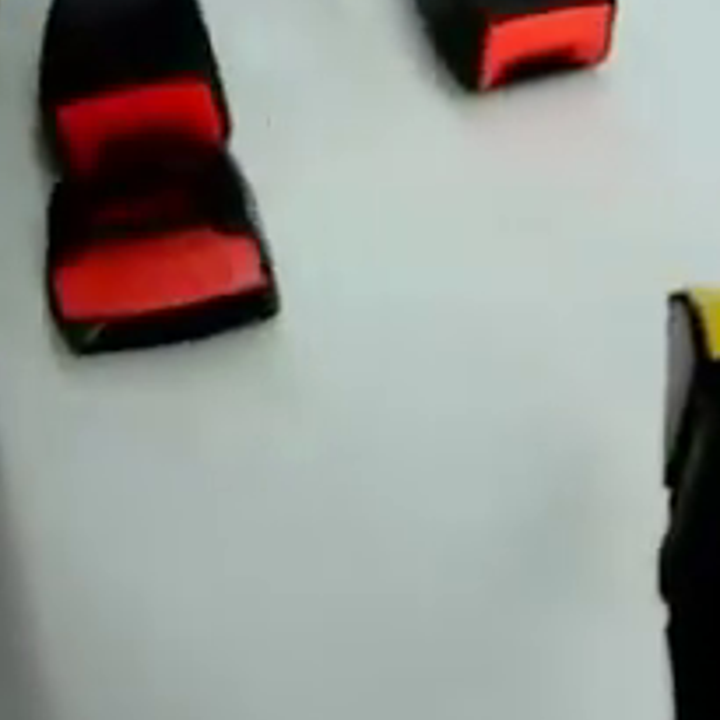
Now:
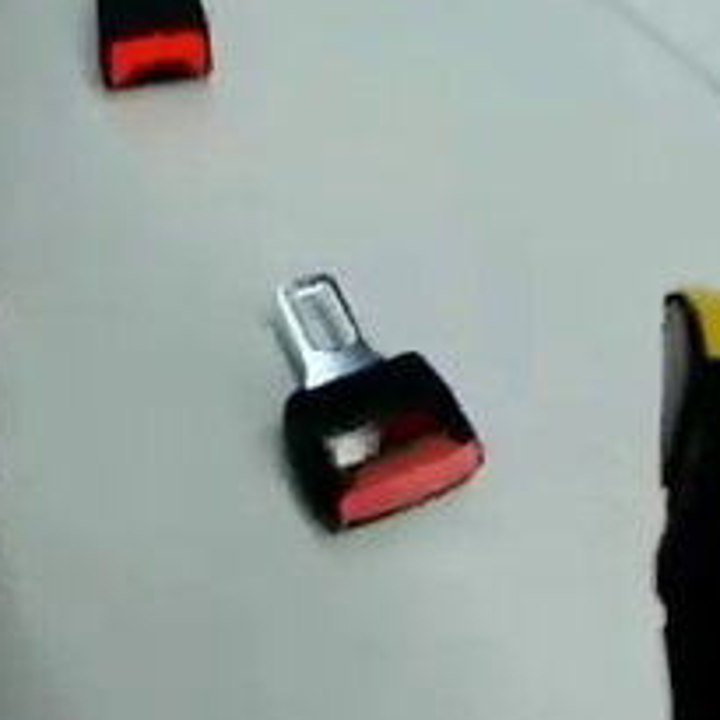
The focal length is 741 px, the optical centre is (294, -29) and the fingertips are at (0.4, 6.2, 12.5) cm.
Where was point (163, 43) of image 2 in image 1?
[555, 23]
